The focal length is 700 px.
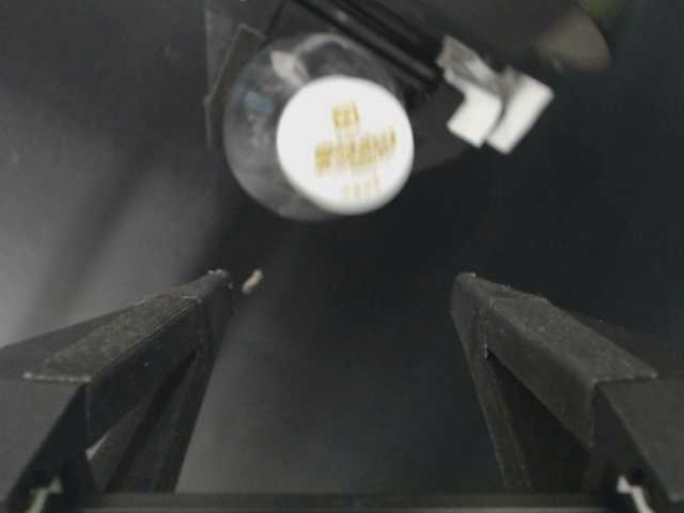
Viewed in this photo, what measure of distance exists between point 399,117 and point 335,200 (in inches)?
1.02

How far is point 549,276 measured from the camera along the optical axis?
392mm

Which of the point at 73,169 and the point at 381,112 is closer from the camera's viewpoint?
the point at 381,112

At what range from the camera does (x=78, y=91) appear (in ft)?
1.098

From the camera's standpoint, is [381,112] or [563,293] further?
[563,293]

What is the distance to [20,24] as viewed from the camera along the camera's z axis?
32.6 cm

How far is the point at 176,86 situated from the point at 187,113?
0.046 feet

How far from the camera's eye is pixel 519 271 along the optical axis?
0.389 metres

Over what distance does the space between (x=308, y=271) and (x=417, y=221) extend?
6.4 centimetres

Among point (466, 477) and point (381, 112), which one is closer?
point (381, 112)

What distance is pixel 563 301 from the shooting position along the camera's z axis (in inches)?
15.62

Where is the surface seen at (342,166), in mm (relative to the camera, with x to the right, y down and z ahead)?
(1, -25, 170)

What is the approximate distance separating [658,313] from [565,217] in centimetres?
8.5

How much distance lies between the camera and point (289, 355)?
0.376m

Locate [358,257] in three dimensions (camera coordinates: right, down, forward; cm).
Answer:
(1.1, -0.5, 37.1)

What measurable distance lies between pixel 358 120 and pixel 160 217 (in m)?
0.206

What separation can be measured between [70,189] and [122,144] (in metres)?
0.034

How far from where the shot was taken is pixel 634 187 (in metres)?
0.389

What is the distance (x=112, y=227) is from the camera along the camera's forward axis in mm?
349

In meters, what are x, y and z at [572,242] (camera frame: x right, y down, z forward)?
(0.132, -0.014, 0.390)

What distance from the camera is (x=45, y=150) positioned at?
337 mm
